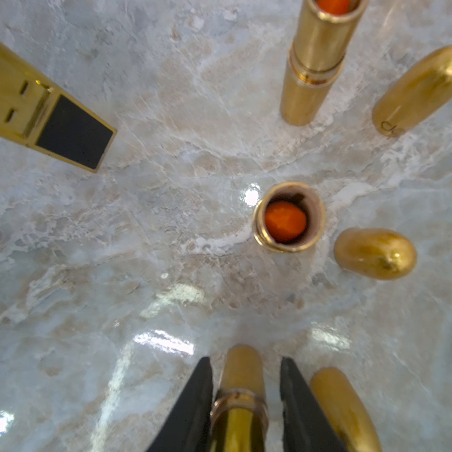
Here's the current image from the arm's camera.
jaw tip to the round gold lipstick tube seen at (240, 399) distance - 2.1 centimetres.
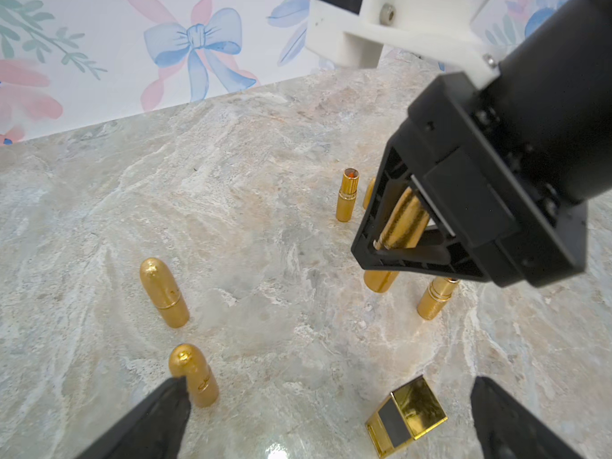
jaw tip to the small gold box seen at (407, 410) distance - 8.8 centimetres.
